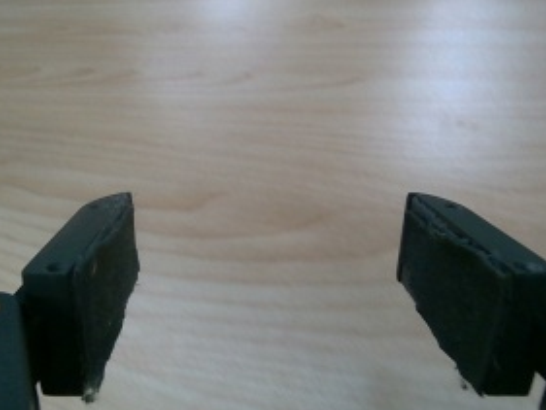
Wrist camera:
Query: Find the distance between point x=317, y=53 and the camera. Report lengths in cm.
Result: About 26.4 centimetres from the camera.
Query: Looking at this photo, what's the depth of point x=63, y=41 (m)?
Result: It's 0.325 metres away.
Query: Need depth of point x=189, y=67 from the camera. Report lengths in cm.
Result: The camera is 27.3 centimetres from point x=189, y=67.
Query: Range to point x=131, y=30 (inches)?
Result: Its depth is about 12.7 inches.
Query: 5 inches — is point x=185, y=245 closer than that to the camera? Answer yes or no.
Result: No.
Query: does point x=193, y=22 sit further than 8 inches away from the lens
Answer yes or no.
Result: Yes.
